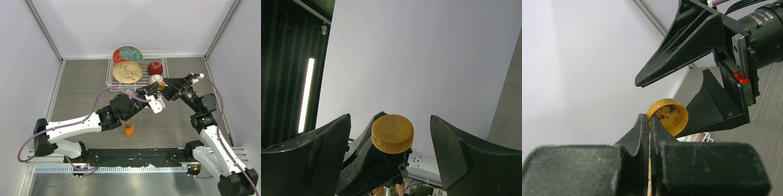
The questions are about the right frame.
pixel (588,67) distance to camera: 64.5 centimetres.
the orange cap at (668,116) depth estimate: 16.7 centimetres.
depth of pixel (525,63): 53.8 centimetres.
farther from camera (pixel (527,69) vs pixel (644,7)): Pixel (644,7).
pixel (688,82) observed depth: 82.5 centimetres.
